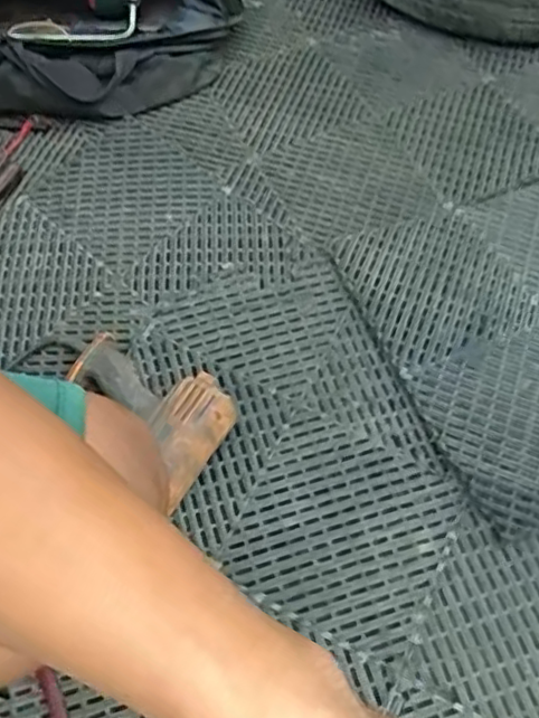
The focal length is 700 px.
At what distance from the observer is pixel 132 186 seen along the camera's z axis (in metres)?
0.925

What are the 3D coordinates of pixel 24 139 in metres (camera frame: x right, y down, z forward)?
(-0.354, -0.317, 0.987)

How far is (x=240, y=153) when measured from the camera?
3.254 ft

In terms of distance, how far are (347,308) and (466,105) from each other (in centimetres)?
42.9

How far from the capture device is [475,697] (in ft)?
2.157

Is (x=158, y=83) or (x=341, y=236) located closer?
(x=341, y=236)

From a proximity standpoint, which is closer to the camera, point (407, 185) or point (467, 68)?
point (407, 185)

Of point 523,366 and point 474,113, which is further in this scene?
point 474,113

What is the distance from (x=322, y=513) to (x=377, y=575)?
0.079 m

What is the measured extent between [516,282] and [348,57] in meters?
0.469

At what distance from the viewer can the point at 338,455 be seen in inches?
29.96

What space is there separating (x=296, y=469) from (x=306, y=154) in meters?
0.475

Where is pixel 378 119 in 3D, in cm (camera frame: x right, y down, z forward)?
(16.1, -35.4, 102.9)

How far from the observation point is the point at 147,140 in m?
0.970

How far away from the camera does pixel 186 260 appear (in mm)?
871

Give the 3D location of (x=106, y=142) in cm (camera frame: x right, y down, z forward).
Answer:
(-23.0, -30.6, 97.2)

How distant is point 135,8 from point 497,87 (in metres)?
0.561

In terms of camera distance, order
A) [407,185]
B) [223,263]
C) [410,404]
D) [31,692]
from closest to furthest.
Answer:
[31,692] → [410,404] → [223,263] → [407,185]

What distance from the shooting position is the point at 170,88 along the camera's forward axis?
101.6 cm

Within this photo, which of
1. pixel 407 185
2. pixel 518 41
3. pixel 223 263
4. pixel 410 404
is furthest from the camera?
pixel 518 41

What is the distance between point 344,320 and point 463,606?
0.331 m

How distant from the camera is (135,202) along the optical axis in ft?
2.998

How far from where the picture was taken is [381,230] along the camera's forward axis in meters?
0.893
